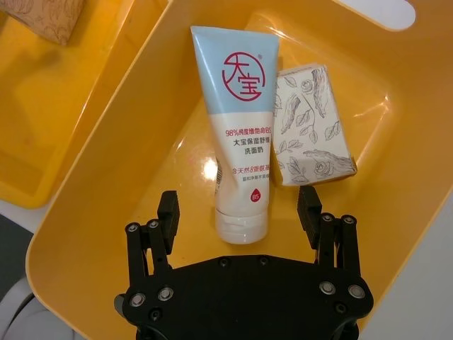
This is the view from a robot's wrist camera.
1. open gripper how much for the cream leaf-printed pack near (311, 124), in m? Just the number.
0.052
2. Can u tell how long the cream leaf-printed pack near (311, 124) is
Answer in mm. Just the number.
91
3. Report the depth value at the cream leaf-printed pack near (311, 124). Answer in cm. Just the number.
21.7
